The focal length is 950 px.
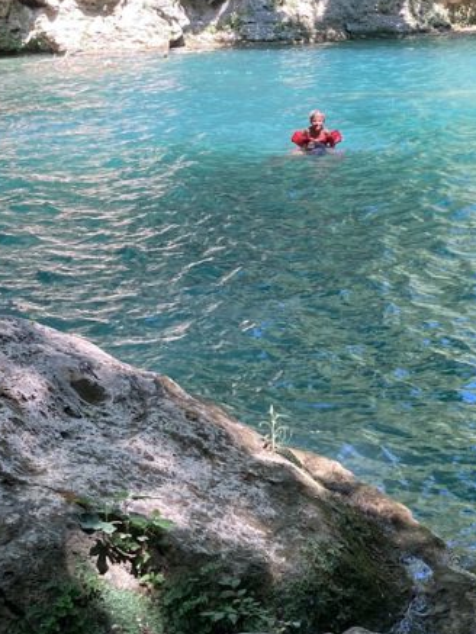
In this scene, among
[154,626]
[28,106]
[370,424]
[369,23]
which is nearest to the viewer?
[154,626]

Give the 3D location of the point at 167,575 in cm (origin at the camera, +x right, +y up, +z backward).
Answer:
(-23, -84, -331)

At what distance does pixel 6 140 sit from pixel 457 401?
11.0m

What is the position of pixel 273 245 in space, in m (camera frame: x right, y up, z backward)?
(0.36, 0.72, -9.51)

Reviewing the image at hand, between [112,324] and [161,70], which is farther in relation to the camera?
[161,70]

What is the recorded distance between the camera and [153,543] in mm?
3342

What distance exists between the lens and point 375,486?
523 centimetres

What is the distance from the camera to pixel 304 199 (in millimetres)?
11275

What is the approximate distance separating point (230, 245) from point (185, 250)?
0.45m

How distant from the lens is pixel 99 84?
2126 cm

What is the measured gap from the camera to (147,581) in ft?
10.7

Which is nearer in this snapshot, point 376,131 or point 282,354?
point 282,354

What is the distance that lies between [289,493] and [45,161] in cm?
1070

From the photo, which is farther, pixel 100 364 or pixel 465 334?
pixel 465 334

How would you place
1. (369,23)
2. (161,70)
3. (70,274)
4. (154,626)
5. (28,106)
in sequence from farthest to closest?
(369,23) > (161,70) > (28,106) > (70,274) > (154,626)

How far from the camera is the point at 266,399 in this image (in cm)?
631

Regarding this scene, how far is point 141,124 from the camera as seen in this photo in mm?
16613

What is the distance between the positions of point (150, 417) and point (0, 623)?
1.35m

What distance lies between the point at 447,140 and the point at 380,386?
886 centimetres

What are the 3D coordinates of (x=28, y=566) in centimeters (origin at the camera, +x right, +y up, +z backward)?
(-64, -75, -310)

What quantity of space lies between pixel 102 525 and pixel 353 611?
1023 mm

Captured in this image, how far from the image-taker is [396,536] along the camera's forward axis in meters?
4.31

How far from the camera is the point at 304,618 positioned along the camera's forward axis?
3438 millimetres
